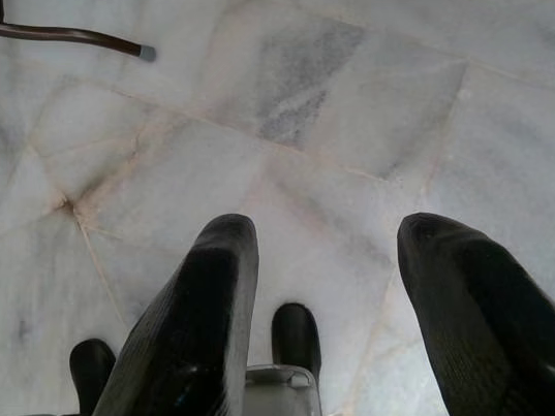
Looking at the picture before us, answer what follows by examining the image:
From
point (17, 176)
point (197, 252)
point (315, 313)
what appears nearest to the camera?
point (197, 252)

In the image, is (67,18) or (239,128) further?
(67,18)

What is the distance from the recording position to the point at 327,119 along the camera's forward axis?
69.8 cm

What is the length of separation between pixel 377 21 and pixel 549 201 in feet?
1.346

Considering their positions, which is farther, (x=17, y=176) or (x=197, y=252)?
(x=17, y=176)

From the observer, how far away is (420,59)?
2.316 feet

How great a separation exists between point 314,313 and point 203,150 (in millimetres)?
325

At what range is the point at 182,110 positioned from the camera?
720 mm

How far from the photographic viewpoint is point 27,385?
663 mm

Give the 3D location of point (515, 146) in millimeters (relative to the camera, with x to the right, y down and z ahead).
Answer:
(384, -100, 674)

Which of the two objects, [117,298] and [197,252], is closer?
[197,252]

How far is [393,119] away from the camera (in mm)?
691

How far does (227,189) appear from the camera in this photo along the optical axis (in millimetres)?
690

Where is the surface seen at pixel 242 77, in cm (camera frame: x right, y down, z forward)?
(-6.2, -22.6, 72.1)

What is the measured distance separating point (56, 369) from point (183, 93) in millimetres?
501

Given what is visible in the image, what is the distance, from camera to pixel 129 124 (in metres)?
0.723

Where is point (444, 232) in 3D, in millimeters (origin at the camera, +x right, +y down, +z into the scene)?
(33, 5, 84)

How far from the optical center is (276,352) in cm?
61.9

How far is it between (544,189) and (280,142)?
42.6 cm

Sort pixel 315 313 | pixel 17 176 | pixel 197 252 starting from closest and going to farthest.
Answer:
pixel 197 252
pixel 315 313
pixel 17 176

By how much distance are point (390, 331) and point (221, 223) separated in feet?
1.982

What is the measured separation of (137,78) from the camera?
0.738m

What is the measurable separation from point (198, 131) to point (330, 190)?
0.804 ft
